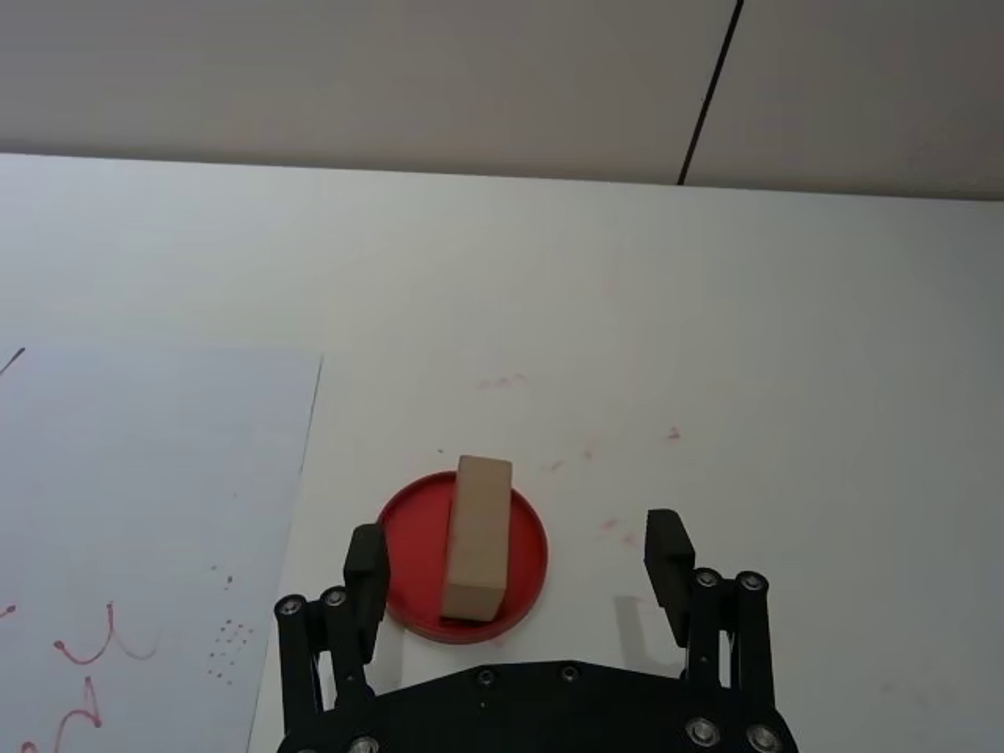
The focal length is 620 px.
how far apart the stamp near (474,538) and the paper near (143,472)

~0.140 meters.

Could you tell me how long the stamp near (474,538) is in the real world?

~0.053 meters.

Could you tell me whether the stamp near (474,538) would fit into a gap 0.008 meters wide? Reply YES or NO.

NO.

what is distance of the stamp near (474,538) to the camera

~0.193 meters.

